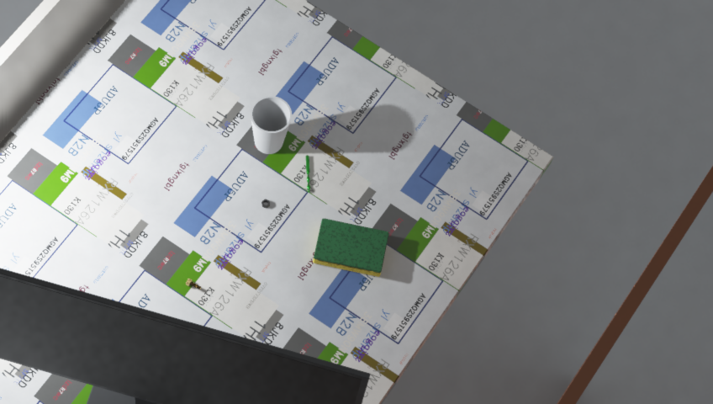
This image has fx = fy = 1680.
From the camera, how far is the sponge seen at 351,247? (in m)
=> 2.73 m
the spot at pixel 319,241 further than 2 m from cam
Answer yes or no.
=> yes
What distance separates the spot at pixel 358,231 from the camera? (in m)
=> 2.75 m
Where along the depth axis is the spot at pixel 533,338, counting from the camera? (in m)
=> 3.60 m
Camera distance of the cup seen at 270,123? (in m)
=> 2.82 m
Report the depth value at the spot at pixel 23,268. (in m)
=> 2.70 m
